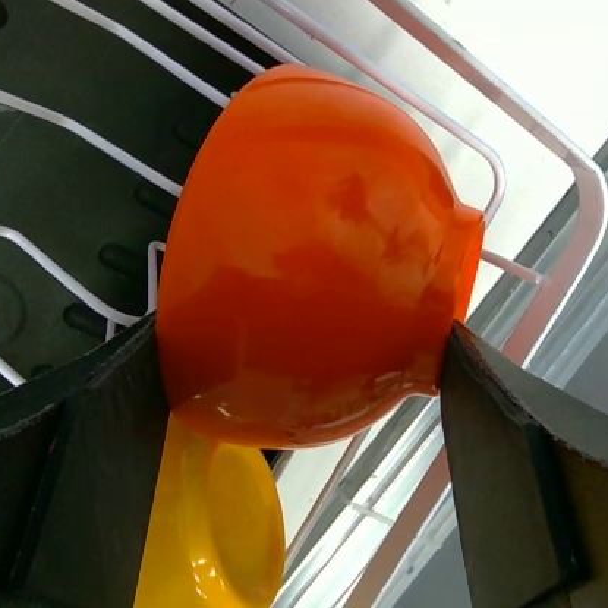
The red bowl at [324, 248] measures 3 inches across.
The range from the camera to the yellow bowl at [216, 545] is 6 inches.
